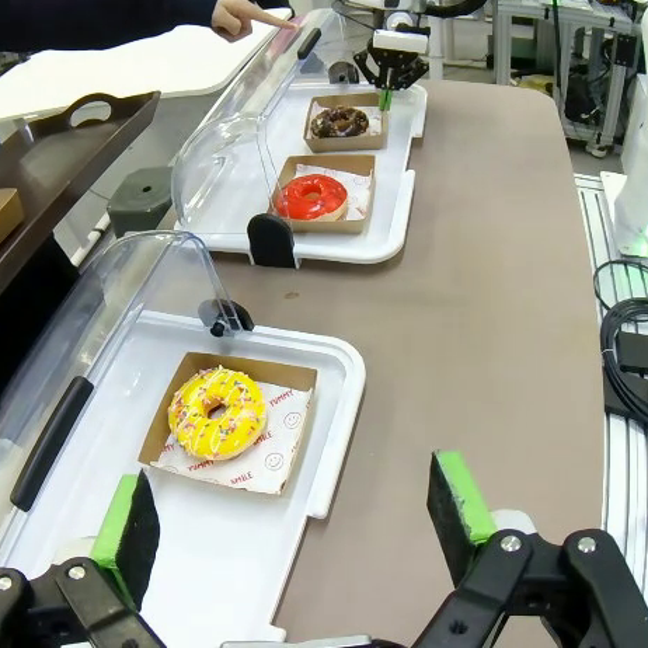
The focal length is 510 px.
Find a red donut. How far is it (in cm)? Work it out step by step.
Pixel: (312, 198)
Endpoints: (278, 197), (347, 197)
Apparent span = 347 - 278 = 69 px
Actual span ~ 8.9 cm
Depth = focal length * actual span / apparent span = 510 * 8.9 / 69 = 65.8 cm
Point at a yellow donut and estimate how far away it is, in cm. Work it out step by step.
Pixel: (218, 438)
Endpoints: (184, 447), (252, 380)
Apparent span = sqrt((252 - 184)**2 + (447 - 380)**2) = 95 px
Actual span ~ 9.1 cm
Depth = focal length * actual span / apparent span = 510 * 9.1 / 95 = 48.9 cm
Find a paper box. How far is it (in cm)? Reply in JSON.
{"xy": [261, 469], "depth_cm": 45.1}
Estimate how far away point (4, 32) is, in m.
0.55
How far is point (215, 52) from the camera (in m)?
1.18
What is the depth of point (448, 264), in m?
0.58
